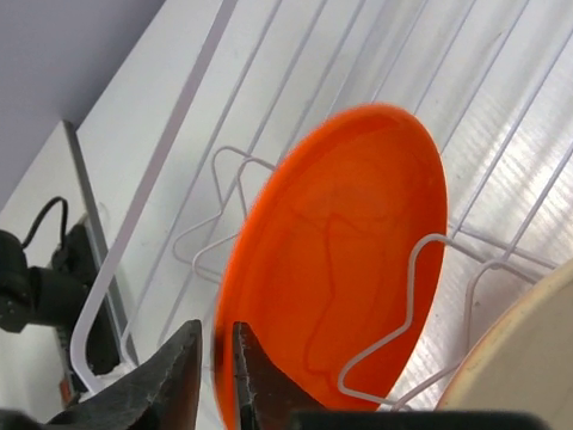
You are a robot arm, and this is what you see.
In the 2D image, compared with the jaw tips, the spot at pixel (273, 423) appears lower.
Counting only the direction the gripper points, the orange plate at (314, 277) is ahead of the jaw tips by 0.038 m.
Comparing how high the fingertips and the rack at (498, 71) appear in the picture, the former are lower.
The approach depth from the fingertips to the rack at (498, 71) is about 0.185 m.
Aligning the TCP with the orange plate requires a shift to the right.
